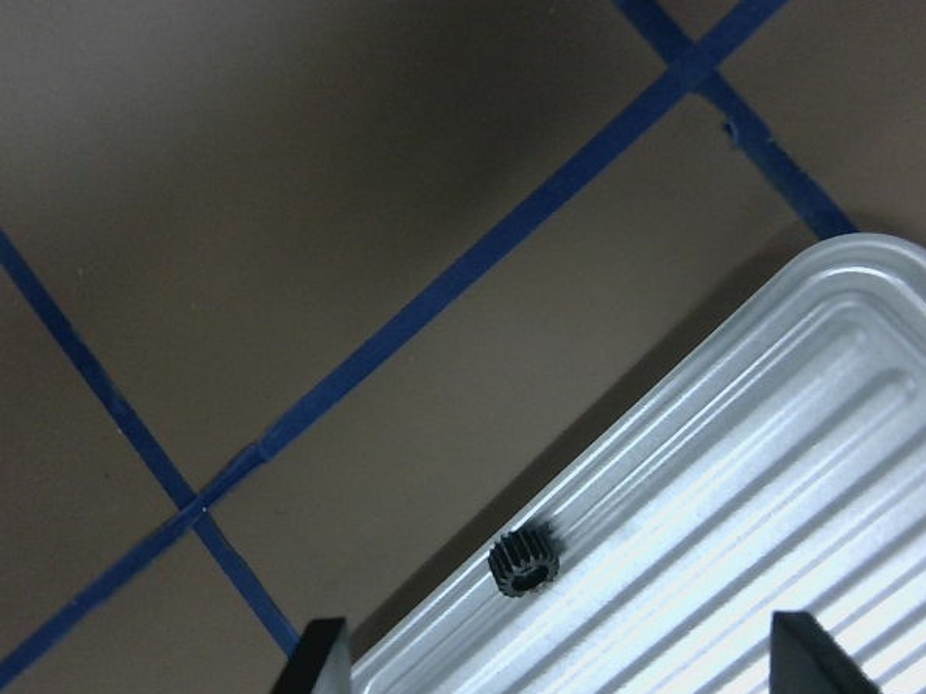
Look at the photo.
Sighting down the gripper, is the ribbed silver metal tray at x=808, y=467 within 0.038 metres of that line? Answer in JSON. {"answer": false}
